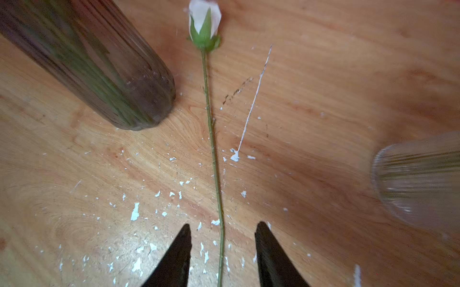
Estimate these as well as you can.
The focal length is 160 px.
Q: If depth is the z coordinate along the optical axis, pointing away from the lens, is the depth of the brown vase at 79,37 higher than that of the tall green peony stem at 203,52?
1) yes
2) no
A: 2
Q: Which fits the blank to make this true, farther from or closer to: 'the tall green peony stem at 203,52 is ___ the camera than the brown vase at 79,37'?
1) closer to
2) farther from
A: 2
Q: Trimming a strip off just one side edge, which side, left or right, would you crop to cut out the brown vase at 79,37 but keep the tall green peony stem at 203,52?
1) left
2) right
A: 1
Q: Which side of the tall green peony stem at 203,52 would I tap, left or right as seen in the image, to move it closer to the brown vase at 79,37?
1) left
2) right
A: 2
